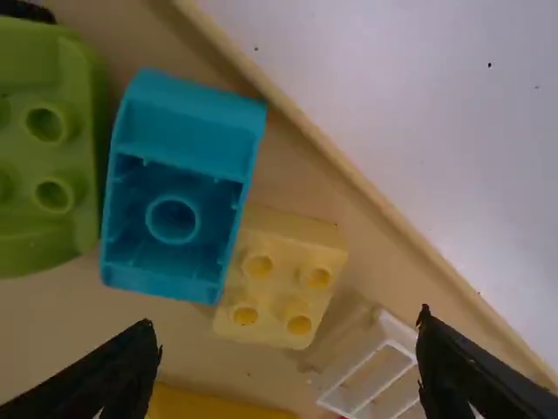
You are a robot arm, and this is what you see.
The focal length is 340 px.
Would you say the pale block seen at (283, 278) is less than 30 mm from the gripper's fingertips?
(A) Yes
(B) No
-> (A)
